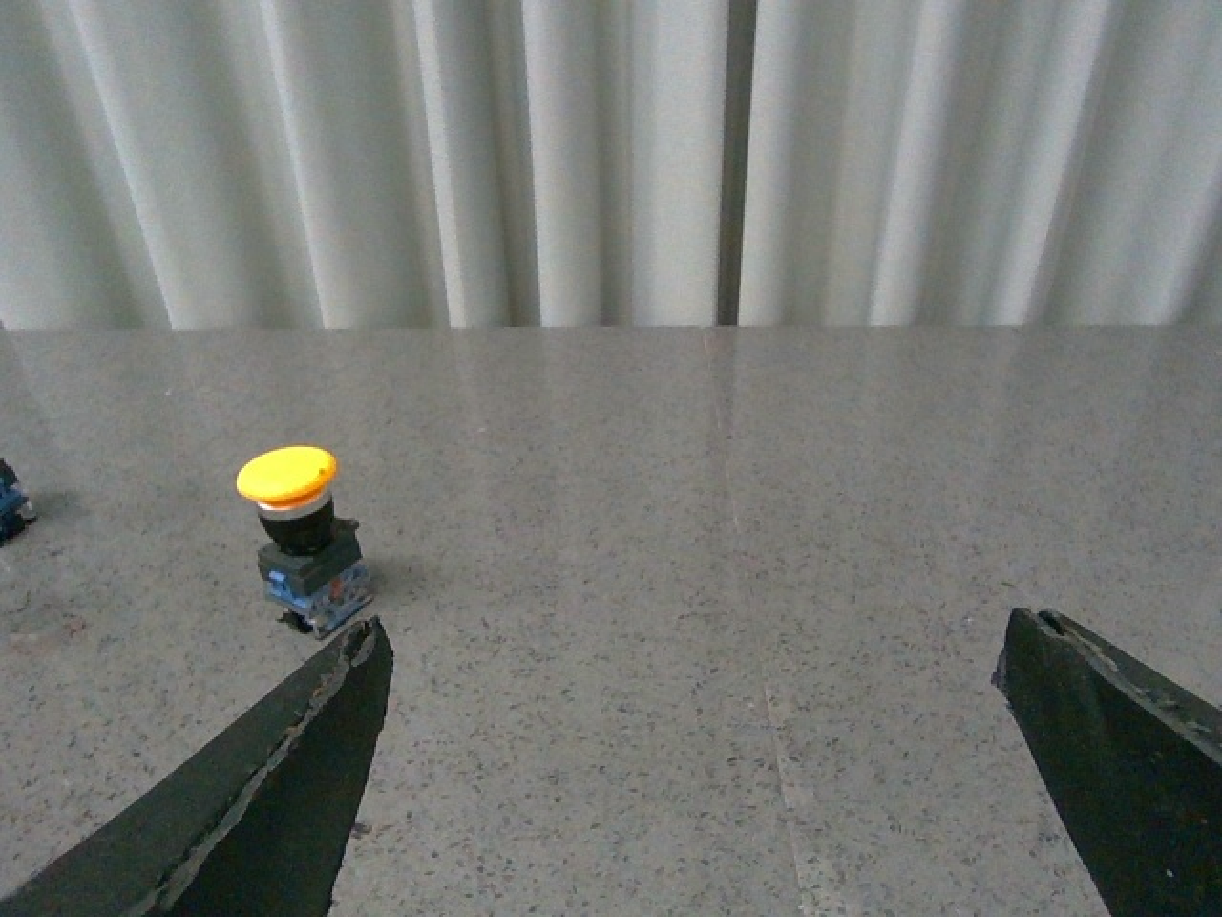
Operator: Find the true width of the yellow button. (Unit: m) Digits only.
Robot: 0.038
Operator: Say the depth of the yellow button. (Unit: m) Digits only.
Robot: 0.298
